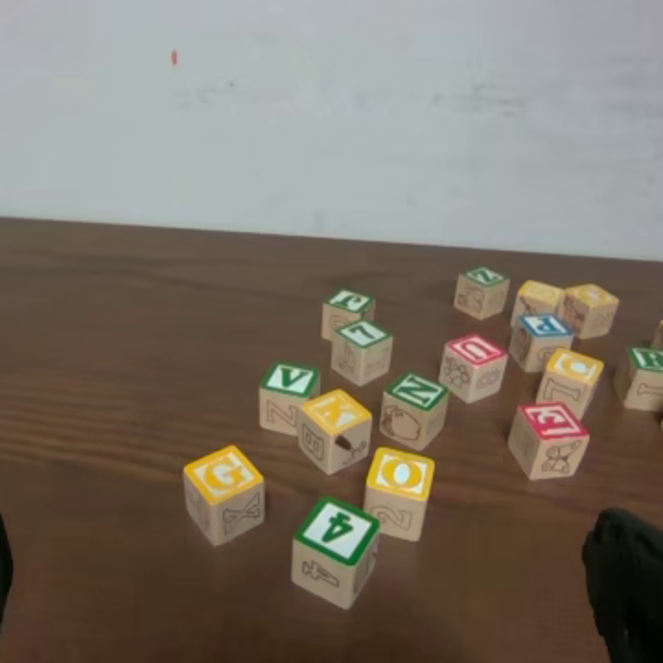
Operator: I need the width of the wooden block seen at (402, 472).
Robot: Maybe 2.8 centimetres.
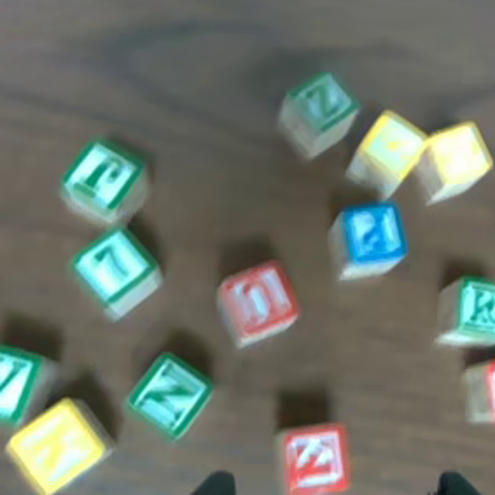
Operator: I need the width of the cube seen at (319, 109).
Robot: Maybe 4.2 centimetres.
